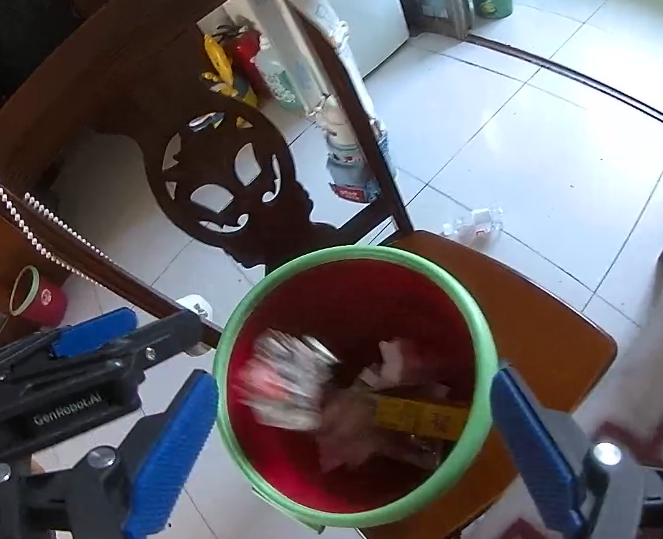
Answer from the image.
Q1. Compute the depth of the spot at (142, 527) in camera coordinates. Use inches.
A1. 2.6

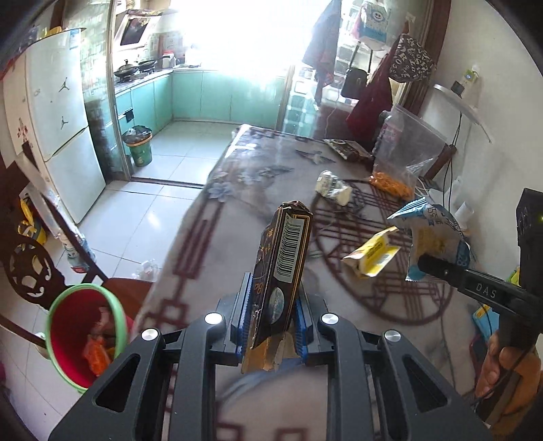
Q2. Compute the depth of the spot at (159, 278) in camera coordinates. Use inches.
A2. 11.6

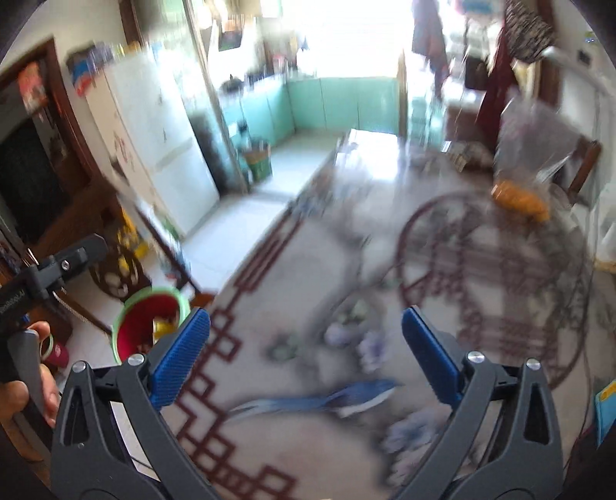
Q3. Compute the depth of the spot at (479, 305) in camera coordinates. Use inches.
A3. 10.5

